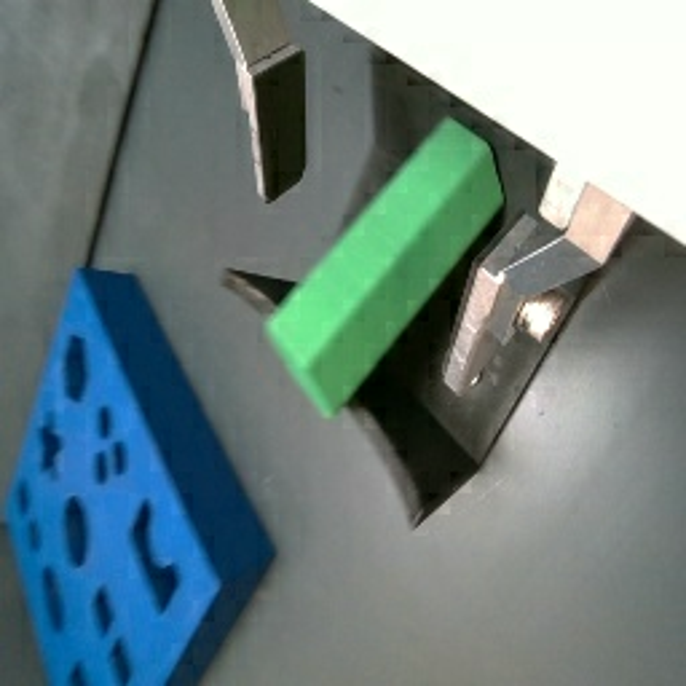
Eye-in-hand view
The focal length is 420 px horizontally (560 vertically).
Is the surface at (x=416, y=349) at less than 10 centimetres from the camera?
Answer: No
